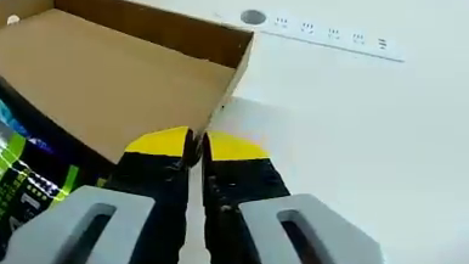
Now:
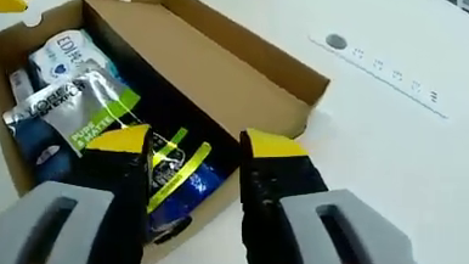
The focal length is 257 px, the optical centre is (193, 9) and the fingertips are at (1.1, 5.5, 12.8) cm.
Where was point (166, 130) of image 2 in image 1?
[51, 174]
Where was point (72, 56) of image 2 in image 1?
out of view
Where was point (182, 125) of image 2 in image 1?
[72, 164]
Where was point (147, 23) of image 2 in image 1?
[37, 35]
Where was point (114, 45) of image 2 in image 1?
[2, 85]
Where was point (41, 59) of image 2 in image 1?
out of view
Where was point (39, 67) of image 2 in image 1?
out of view
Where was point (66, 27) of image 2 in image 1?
out of view
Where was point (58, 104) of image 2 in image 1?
out of view
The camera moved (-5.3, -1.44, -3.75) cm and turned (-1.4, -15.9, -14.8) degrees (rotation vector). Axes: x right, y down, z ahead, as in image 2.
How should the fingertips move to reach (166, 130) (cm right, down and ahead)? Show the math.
Same point in image 1: (51, 174)
Lens distortion: too large to triangulate
Depth by eye ≈ 18.7 cm
Right of the camera ≈ -2.2 cm
Down from the camera ≈ 9.6 cm
From the fingertips = (right, down, depth) − fingertips = (-2.2, 9.6, 18.7) − (1.1, 5.5, 12.8) = (-3.3, 4.1, 5.9) cm
Between the fingers? no
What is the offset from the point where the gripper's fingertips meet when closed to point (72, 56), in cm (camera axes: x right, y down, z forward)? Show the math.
Same point in image 1: out of view, so can't triangulate
Depth by eye ≈ 26.3 cm
Right of the camera ≈ -13.7 cm
Down from the camera ≈ 5.3 cm
From the fingertips = (right, down, depth) − fingertips = (-13.7, 5.3, 26.3) − (1.1, 5.5, 12.8) = (-14.8, -0.2, 13.5) cm
Between the fingers? no
